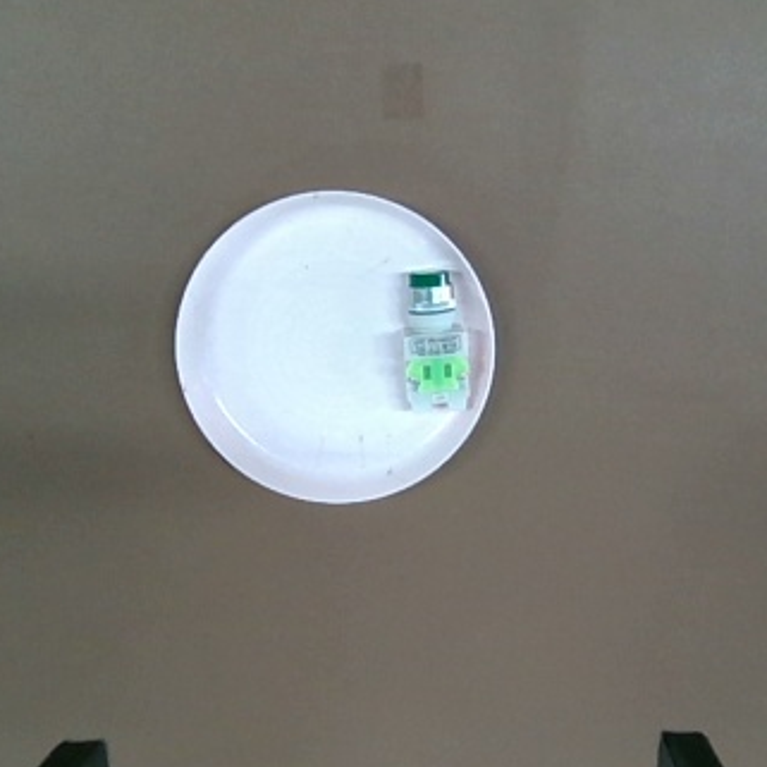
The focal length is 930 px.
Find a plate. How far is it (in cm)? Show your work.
Location: (290, 321)
Edge pixels: (175, 347), (493, 347)
Size in the image = 493 - 175 = 318 px
True size ≈ 18.6 cm
Depth = focal length × true size / size in the image = 930 × 18.6 / 318 = 54.4 cm
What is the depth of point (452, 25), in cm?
51.7
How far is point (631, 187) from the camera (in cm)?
54.4
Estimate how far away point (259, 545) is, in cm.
58.1
